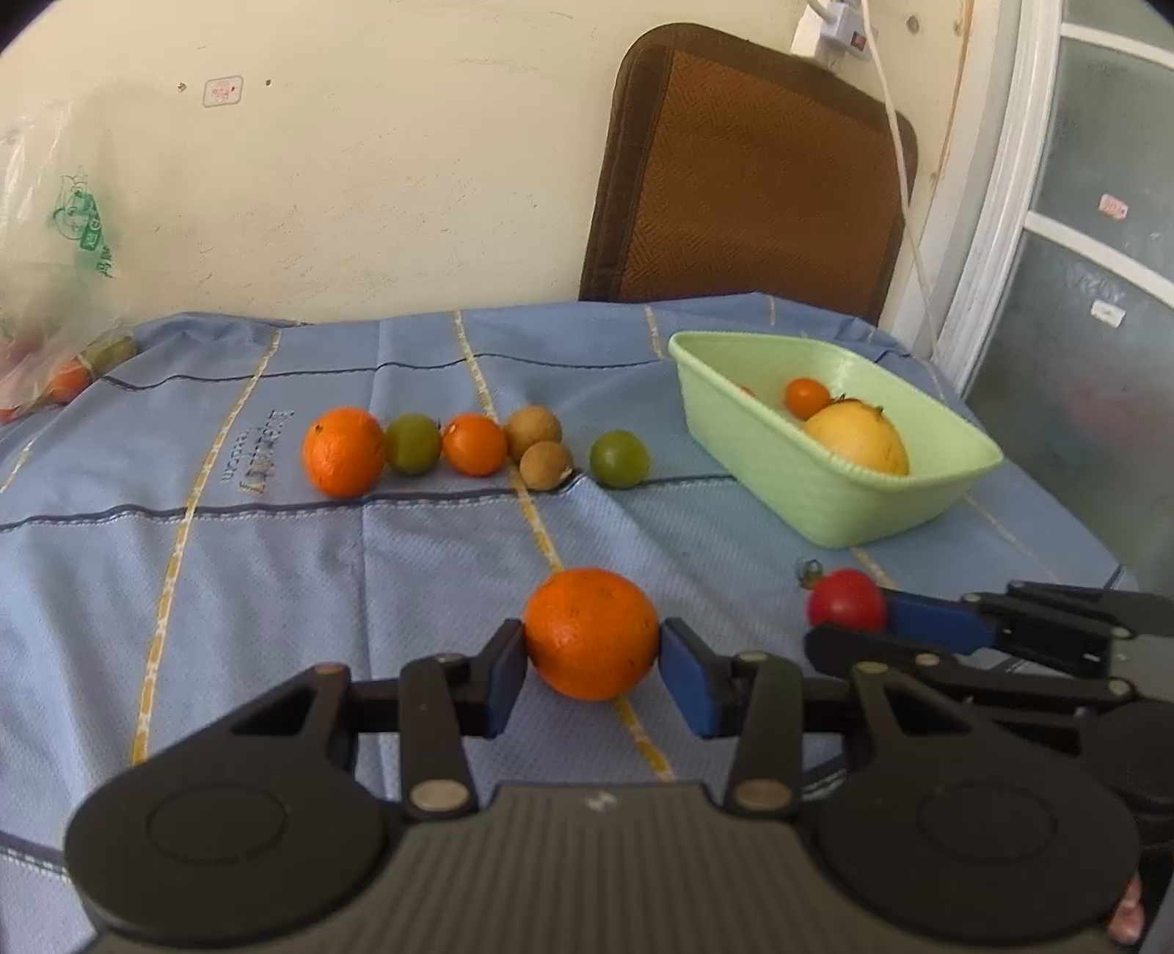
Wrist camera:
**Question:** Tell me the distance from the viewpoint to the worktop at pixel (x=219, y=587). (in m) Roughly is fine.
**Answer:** 0.17 metres or so.

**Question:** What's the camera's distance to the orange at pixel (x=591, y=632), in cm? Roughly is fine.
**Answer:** That's 14 centimetres.

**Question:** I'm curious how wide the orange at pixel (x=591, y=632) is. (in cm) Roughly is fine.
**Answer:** Around 4 centimetres across.

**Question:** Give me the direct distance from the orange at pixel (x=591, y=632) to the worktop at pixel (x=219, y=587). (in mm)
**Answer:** It's about 143 millimetres.

